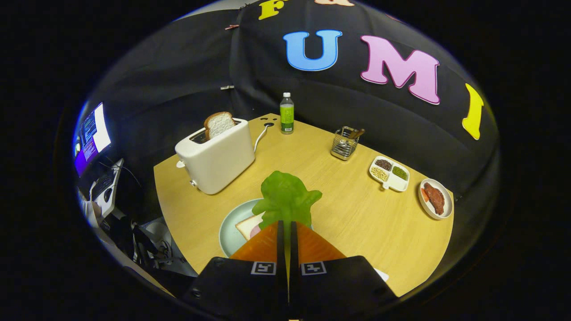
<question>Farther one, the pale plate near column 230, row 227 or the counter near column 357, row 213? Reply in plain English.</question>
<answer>The counter is the more distant one.</answer>
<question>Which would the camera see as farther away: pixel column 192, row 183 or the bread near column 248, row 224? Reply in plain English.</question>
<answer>Pixel column 192, row 183, by depth.</answer>
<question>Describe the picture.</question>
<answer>A gripper holds a green leafy item above a plate on a wooden table, with kitchen things around it and colorful letters on a dark backdrop.</answer>
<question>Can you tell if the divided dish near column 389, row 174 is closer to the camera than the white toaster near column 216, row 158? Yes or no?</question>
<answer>no</answer>
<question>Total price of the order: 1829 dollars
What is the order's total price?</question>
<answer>1829 dollars</answer>
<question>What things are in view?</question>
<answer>Toaster, bread, bottle, plate, leafy item, bowl, divided dish, table, letters</answer>
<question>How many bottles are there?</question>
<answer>There is one bottle.</answer>
